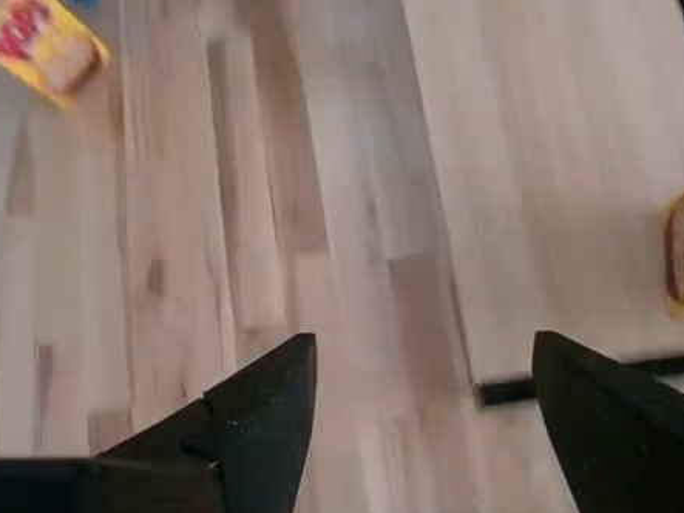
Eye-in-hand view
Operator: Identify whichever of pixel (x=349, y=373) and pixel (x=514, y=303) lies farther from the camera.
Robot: Pixel (x=349, y=373) sits farther back.
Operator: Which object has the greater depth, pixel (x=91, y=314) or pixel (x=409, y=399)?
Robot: It would be pixel (x=91, y=314).
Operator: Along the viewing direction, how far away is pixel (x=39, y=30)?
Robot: About 0.448 m from the camera.
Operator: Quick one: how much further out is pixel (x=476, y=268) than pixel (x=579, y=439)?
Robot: Something like 0.253 m.
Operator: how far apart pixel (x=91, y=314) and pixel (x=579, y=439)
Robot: I get 0.445 m.
